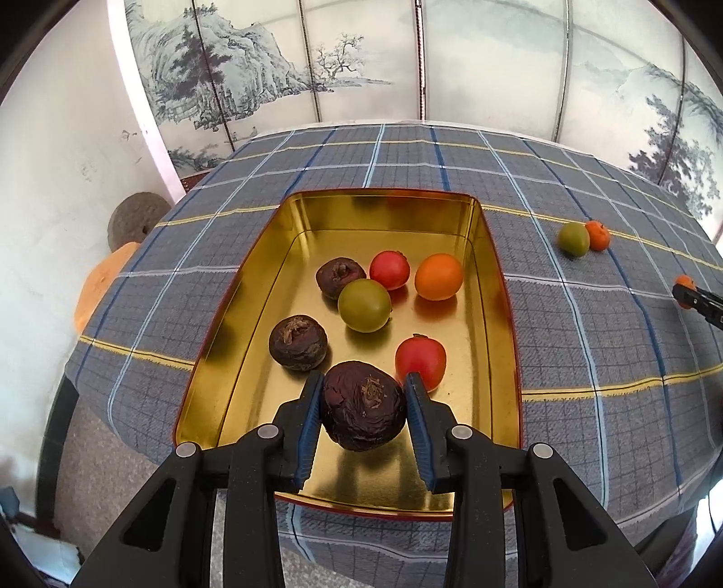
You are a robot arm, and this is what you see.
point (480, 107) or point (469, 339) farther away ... Point (480, 107)
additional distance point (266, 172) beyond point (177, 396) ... 223 mm
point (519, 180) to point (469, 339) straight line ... 294 mm
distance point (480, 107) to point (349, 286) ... 917 mm
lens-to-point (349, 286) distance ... 186 mm
